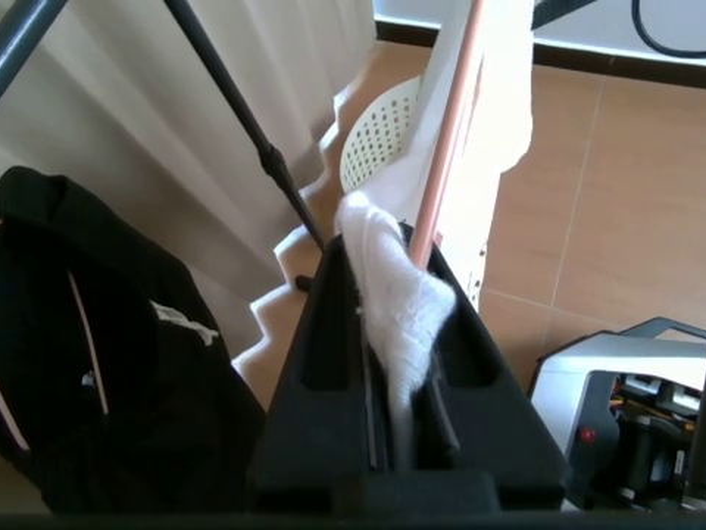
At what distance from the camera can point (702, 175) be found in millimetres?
1344

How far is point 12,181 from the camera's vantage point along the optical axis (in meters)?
0.451

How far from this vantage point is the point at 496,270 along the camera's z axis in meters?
1.381

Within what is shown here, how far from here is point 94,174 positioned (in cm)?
71.6

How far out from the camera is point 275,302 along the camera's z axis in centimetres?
145.2

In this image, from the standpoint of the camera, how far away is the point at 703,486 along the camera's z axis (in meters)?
0.443

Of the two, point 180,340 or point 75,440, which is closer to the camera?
point 75,440

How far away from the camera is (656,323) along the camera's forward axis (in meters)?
1.049

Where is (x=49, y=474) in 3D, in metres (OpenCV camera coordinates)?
(-0.217, 0.150, 0.332)

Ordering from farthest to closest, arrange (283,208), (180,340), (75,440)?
1. (283,208)
2. (180,340)
3. (75,440)

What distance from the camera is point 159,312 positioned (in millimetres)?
487

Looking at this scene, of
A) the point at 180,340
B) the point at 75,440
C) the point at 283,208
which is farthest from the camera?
the point at 283,208

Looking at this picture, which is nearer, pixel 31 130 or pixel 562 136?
pixel 31 130

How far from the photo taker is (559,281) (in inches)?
52.54

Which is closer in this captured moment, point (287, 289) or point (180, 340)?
point (180, 340)

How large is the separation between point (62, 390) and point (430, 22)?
5.145ft

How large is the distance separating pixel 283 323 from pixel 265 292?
10.7 cm

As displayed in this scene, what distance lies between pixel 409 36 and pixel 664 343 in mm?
1218

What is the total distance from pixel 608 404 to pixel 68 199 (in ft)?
3.482

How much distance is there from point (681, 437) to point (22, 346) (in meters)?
1.113

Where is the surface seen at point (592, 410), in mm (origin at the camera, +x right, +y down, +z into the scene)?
(507, 308, 1018)

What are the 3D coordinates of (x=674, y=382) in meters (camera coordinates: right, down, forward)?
(0.663, 0.242, 0.991)

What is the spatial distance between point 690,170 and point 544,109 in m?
0.444
